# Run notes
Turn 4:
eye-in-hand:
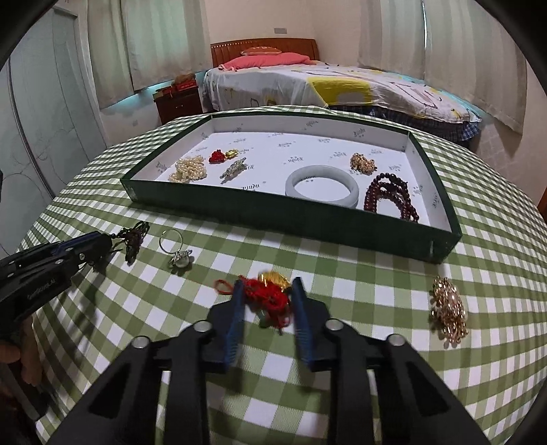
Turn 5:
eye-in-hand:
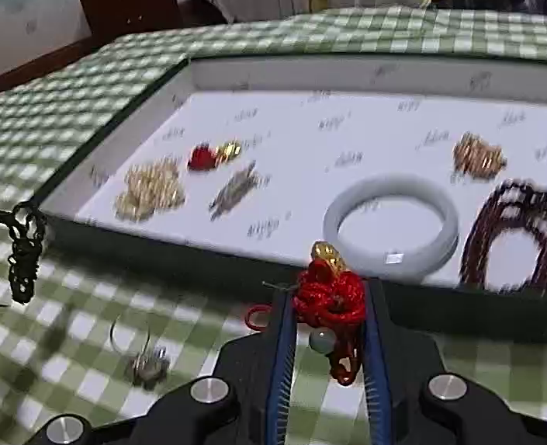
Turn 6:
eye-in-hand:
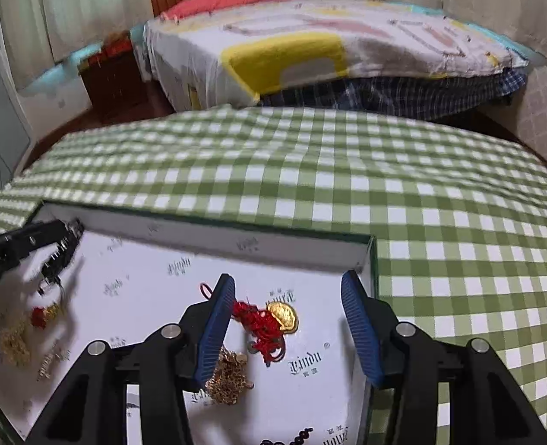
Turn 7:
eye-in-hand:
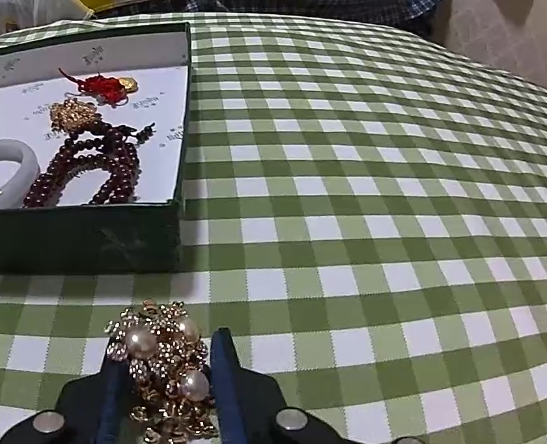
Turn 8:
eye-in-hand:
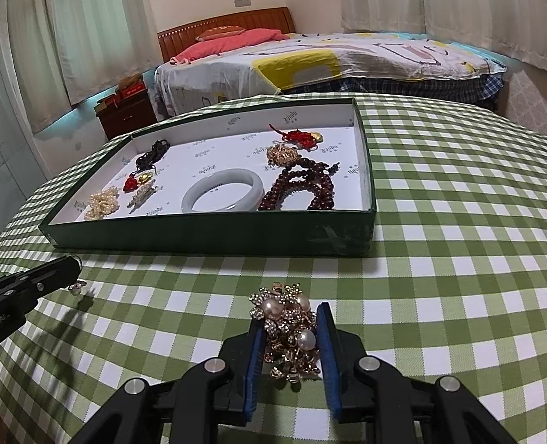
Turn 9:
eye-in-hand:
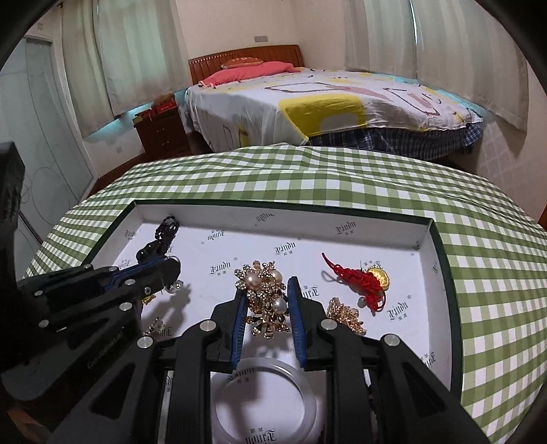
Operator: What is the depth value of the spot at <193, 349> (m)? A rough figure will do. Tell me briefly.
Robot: Approximately 0.06 meters.
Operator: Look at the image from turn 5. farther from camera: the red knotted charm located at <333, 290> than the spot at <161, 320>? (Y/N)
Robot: N
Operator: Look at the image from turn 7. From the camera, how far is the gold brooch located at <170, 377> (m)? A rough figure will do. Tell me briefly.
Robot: Roughly 0.11 meters.
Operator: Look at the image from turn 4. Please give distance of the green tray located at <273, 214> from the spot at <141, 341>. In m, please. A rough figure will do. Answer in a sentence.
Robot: It's about 0.12 meters.
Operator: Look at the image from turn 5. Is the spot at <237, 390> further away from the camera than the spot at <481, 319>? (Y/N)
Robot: N
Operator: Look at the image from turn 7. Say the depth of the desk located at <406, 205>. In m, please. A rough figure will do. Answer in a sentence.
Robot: The desk located at <406, 205> sits about 0.20 meters away.
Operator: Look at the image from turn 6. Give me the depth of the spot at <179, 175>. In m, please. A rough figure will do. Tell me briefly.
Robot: Approximately 0.24 meters.
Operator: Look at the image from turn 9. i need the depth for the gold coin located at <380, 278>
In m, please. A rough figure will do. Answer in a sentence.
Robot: It's about 0.14 meters away.
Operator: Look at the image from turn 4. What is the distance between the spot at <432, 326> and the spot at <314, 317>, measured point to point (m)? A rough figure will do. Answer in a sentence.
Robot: That's roughly 0.10 meters.
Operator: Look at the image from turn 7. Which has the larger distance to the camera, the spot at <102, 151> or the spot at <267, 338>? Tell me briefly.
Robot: The spot at <102, 151>, by depth.
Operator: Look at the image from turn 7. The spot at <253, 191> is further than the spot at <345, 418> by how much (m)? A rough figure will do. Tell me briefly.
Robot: 0.07 meters more distance.
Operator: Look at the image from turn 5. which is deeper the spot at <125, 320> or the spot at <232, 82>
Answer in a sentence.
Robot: The spot at <232, 82> is the more distant one.
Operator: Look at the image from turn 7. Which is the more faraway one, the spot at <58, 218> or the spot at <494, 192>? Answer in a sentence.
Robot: The spot at <494, 192> is further.
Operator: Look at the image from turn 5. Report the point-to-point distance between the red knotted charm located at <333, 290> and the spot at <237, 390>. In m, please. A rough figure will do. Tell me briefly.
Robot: Around 0.04 meters, point to point.
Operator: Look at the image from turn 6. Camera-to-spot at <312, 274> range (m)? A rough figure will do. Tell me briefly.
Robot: Roughly 0.17 meters.
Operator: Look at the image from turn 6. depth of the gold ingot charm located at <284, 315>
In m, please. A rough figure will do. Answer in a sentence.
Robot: The gold ingot charm located at <284, 315> sits about 0.15 meters away.
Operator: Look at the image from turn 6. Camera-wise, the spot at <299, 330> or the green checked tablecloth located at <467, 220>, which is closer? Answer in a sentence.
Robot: The spot at <299, 330> is closer.
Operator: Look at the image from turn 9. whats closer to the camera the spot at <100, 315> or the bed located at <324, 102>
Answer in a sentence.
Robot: That's the spot at <100, 315>.
